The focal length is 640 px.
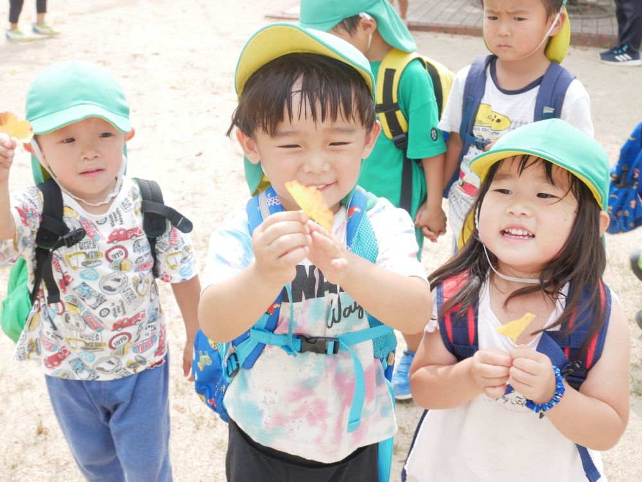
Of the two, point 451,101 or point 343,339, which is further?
point 451,101

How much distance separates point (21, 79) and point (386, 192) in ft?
20.8

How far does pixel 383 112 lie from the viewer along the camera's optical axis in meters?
2.92

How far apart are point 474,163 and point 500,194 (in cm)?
14

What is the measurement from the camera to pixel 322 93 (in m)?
1.60

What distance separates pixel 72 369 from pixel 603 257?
1.80 m

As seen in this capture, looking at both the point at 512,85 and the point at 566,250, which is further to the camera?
the point at 512,85

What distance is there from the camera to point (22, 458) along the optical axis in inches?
120

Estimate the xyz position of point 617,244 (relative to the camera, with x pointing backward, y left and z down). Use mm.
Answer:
(-4820, -2238, 29)

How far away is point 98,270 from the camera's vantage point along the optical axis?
7.20 ft

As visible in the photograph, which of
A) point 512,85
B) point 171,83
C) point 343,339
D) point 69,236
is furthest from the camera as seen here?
point 171,83

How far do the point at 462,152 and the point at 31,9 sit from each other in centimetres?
1022

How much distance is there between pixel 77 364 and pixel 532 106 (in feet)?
6.95

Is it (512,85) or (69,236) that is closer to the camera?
(69,236)

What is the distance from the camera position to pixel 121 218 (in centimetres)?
223

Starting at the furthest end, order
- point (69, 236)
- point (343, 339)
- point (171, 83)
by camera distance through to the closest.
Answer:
point (171, 83) → point (69, 236) → point (343, 339)

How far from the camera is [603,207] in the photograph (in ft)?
5.96

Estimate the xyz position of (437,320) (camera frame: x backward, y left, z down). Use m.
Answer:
(-1.87, -0.34, 0.23)

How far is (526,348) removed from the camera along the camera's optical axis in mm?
1628

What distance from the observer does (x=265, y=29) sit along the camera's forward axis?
158 cm

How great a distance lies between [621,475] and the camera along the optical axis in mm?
2977

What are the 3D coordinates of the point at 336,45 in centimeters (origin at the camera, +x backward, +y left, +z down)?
(-158, -4, -48)

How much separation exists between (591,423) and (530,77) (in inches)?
66.6
